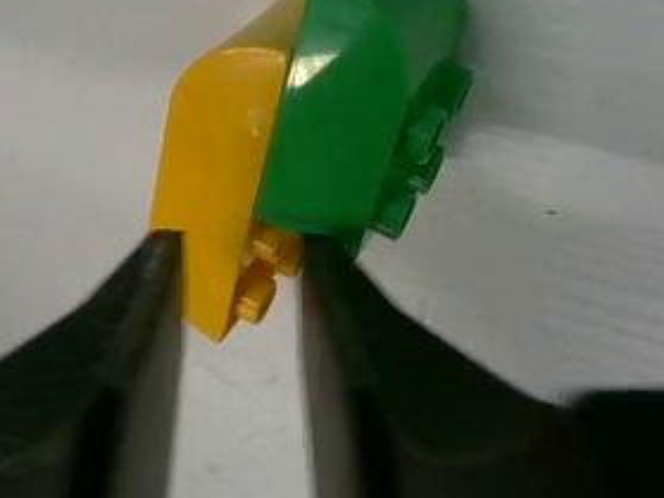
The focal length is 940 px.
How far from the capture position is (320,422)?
116 mm

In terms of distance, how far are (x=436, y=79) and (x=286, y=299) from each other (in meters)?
0.075

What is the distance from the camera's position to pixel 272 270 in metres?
0.168

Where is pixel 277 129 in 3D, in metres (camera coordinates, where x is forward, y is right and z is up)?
(0.140, -0.008, 0.018)

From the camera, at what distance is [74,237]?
0.227m

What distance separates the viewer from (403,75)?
0.132m

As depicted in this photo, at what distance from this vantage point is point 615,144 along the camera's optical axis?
16.2cm

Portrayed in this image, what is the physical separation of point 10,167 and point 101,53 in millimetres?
47

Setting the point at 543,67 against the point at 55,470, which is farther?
the point at 543,67

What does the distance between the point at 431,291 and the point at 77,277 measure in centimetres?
9.3

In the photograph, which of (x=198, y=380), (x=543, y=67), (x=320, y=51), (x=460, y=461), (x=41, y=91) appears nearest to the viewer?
(x=460, y=461)

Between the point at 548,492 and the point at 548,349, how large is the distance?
15.2 cm

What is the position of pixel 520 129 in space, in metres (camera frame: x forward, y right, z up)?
(0.167, 0.033, 0.021)

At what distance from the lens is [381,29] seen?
12.9 cm

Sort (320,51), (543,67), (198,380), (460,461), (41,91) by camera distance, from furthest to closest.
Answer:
1. (198,380)
2. (41,91)
3. (543,67)
4. (320,51)
5. (460,461)

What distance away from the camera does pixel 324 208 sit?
0.144 metres

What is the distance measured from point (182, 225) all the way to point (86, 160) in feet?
0.203

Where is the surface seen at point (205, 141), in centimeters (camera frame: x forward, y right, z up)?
(14.9, -2.0, 1.7)

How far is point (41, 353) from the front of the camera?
0.309ft

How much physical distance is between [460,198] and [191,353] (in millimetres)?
85

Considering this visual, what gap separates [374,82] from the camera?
5.23 inches

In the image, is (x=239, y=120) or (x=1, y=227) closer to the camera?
(x=239, y=120)

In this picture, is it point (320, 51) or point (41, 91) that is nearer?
point (320, 51)
